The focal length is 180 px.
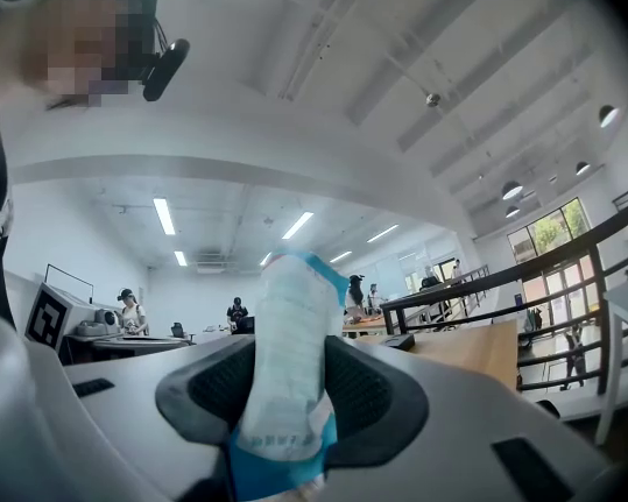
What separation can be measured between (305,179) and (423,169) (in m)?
4.10

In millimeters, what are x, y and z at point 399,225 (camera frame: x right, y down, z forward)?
(2998, -894, 5941)

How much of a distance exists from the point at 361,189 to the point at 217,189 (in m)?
2.76

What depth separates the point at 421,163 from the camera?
12.772 ft

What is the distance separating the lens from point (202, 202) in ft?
10.66

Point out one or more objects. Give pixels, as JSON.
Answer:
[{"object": "packet", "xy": [294, 340]}]

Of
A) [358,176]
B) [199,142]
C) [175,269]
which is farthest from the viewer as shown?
[175,269]

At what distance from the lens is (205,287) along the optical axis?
5702 mm

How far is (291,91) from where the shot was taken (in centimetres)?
173.3

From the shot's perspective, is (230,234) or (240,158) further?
(230,234)

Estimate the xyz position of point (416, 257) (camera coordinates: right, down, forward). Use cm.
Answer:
(354.1, 23.9, 572.2)

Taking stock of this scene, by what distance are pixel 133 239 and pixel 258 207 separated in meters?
3.77

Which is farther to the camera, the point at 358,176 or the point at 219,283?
the point at 219,283

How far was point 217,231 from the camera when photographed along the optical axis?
4.43 m

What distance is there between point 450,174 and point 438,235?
198.1 centimetres

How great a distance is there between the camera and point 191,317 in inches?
201.28

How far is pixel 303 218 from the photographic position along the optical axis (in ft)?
11.83

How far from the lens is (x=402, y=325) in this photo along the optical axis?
138.2 cm
